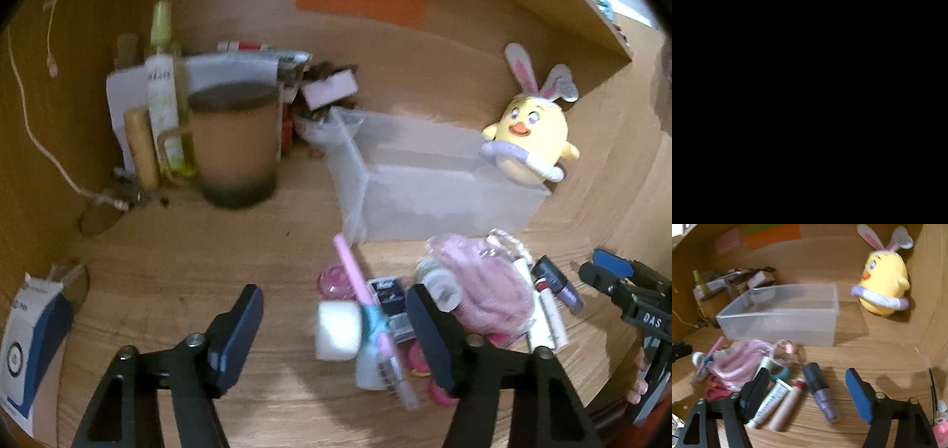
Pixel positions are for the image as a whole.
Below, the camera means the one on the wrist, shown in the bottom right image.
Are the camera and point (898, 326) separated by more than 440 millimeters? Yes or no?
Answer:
No.
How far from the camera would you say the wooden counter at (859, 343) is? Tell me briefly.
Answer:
Somewhere near 239 millimeters.
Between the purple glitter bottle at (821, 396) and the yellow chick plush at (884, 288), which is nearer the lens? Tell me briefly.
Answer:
Going with the purple glitter bottle.
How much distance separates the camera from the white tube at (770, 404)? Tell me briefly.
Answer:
Approximately 144 millimeters.
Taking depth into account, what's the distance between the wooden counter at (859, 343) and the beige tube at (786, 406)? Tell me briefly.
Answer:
Best guess: 180 millimeters.
